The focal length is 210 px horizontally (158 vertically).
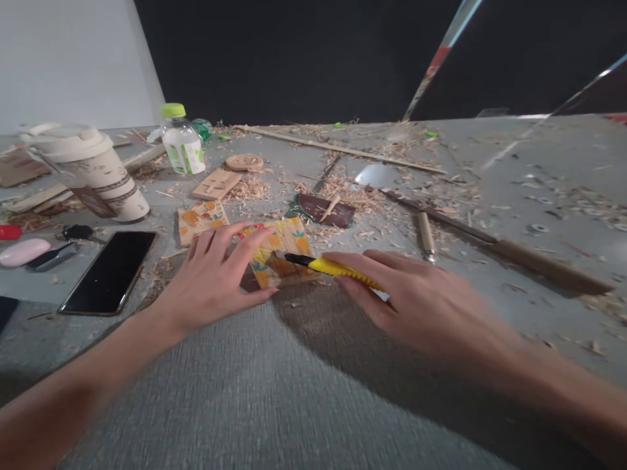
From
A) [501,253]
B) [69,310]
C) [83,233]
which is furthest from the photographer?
[501,253]

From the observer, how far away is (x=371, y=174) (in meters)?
0.517

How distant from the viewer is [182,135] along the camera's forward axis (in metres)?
0.326

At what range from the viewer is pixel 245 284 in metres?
0.271

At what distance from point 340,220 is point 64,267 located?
45.4 cm

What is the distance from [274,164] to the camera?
495 mm

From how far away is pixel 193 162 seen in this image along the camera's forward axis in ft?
1.212

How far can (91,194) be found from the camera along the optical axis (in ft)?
0.676

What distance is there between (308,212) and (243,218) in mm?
120

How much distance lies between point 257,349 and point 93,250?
0.314 meters

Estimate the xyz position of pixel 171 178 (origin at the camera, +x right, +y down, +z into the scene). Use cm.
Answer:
(-31.5, -17.4, 39.9)

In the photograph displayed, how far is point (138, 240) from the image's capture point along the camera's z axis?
0.289m

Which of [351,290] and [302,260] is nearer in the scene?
[351,290]

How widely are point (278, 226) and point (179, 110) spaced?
319mm

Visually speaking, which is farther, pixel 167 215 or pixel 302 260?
pixel 167 215

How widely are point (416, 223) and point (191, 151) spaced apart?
1.461 feet

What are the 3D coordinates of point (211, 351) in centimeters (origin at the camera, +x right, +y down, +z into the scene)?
(-10.9, 17.1, 20.4)

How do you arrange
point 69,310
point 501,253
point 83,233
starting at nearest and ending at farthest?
point 69,310
point 83,233
point 501,253

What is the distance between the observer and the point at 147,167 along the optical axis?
1.325ft

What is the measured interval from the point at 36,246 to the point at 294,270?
0.401 m

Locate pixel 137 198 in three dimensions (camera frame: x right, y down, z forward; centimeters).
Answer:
(-28.2, -8.0, 27.1)

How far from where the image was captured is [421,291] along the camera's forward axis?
7.76 inches
